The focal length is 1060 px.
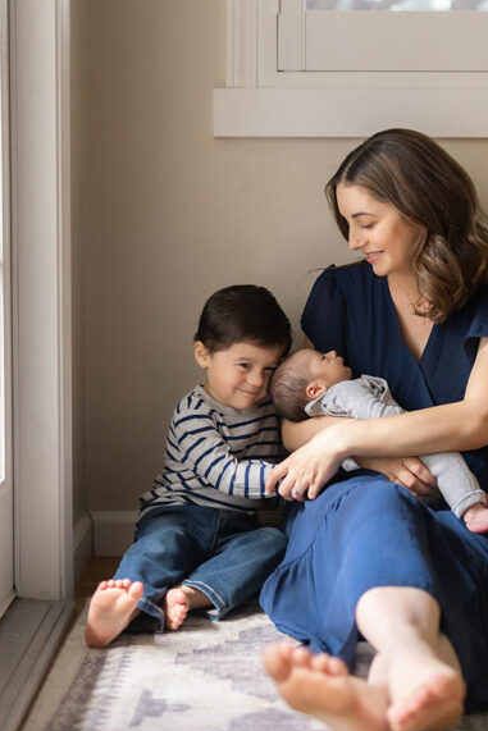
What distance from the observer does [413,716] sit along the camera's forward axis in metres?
1.17

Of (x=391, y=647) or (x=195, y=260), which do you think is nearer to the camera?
(x=391, y=647)

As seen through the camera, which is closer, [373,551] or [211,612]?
[373,551]

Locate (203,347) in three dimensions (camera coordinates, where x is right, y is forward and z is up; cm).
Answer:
(-8, 213, 4)

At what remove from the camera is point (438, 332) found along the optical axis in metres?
2.00

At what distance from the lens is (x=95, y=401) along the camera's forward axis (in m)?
2.37

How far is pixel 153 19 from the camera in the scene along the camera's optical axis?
2.27 meters

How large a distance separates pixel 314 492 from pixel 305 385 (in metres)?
0.25

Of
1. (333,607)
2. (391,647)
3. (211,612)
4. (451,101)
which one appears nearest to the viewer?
(391,647)

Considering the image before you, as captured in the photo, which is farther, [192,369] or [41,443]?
[192,369]

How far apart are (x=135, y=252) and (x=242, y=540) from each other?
2.28ft

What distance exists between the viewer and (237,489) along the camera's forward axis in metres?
2.02

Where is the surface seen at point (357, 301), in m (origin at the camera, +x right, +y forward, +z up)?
(0.23, 2.11, 0.13)

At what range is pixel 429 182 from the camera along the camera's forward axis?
6.34 feet

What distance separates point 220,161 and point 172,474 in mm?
690

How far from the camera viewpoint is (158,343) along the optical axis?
235 cm

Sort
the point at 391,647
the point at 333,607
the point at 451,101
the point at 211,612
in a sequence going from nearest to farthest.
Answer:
the point at 391,647
the point at 333,607
the point at 211,612
the point at 451,101

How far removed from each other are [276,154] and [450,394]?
0.68 meters

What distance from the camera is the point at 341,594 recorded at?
152cm

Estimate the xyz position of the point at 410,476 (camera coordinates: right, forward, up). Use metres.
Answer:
(0.29, 1.85, -0.19)

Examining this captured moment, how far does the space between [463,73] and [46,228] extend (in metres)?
0.98

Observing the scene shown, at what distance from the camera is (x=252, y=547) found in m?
1.98

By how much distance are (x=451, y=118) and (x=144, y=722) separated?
1417 millimetres
